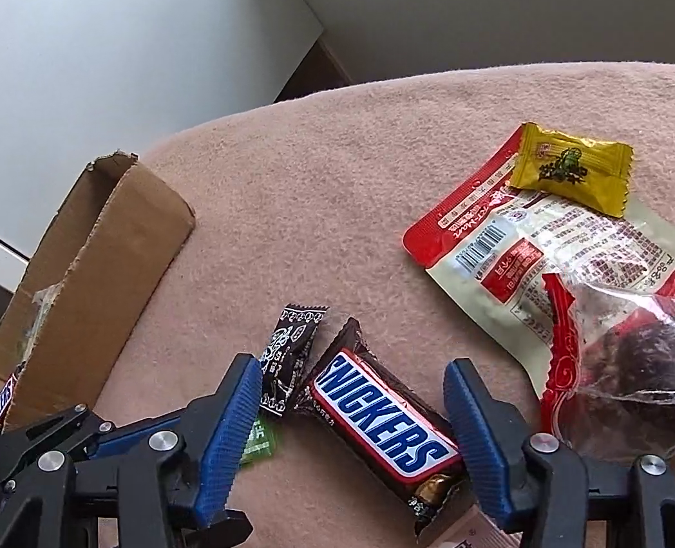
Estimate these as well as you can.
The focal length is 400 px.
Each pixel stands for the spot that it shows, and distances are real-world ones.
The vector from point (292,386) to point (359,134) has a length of 14 cm.
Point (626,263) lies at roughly 10 cm from the camera.
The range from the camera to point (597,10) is 40 cm.
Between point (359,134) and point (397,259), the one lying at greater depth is point (359,134).
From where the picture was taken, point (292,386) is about 15 cm away.
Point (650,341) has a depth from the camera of 7 cm.
